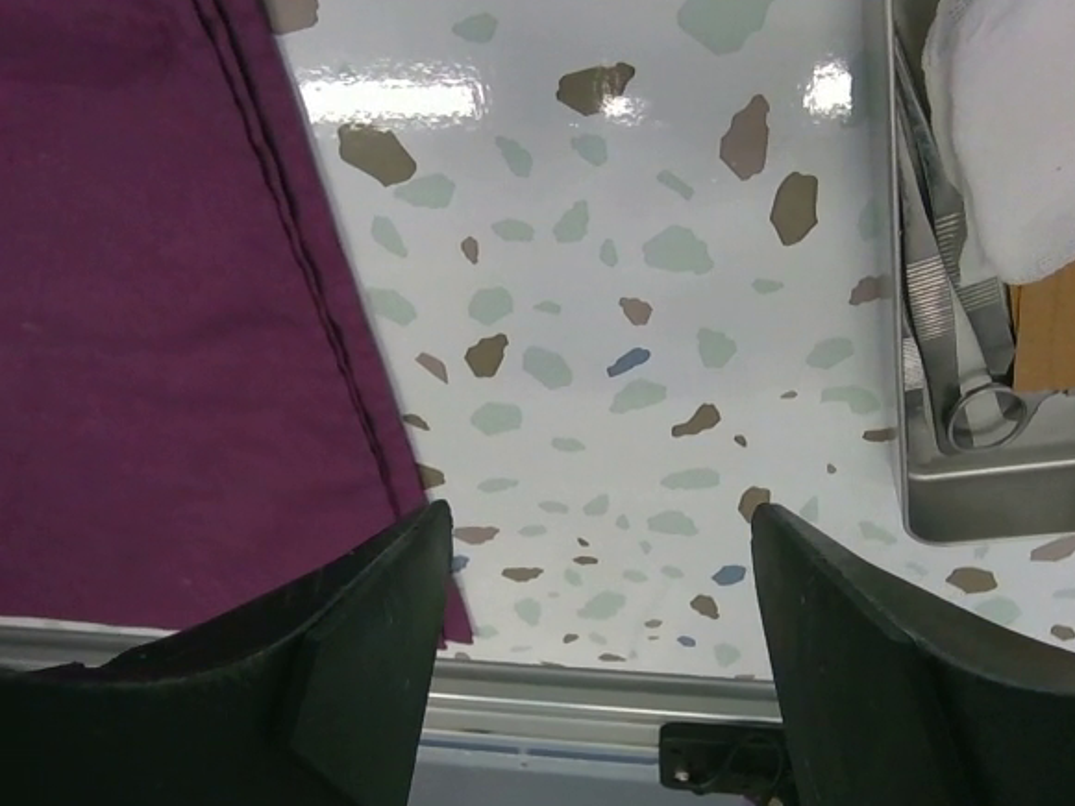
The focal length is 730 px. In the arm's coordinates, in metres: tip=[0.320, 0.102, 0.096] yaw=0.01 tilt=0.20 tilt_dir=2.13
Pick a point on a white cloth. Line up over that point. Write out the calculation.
White cloth: pixel (1055, 84)
Going straight down, the gripper lands at: (633, 295)
Offset right in the image ≈ 0.086 m
Offset up in the image ≈ 0.068 m
Image right, in the arm's axes = (cos(yaw), sin(yaw)) = (cos(0.01), sin(0.01)) = (1.000, 0.010)
Image up, in the arm's axes = (-sin(yaw), cos(yaw)) = (-0.010, 1.000)
Move = offset right * image right + offset up * image up = 0.086 * (1.000, 0.010) + 0.068 * (-0.010, 1.000) = (0.085, 0.069) m
New position = tip + move = (0.320, 0.102) + (0.085, 0.069) = (0.405, 0.171) m
Distance to move = sqrt(0.085^2 + 0.069^2) = 0.109 m
Lined up to begin with (within 0.02 m)? 0.109 >= 0.02, so no
